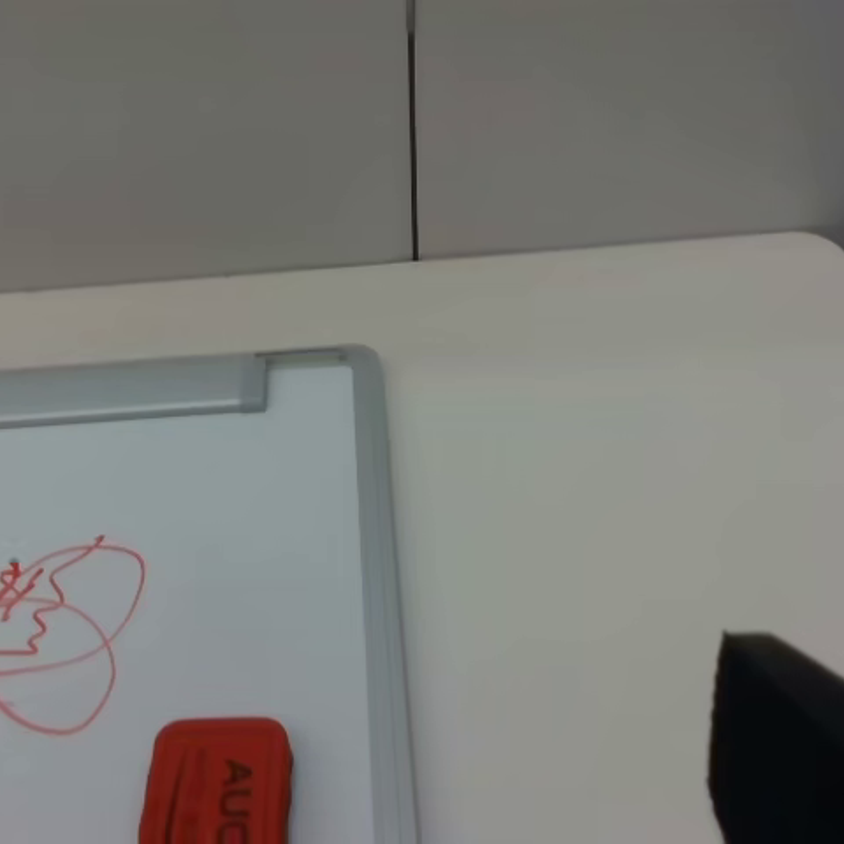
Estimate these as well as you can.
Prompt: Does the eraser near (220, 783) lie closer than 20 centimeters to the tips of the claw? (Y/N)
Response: N

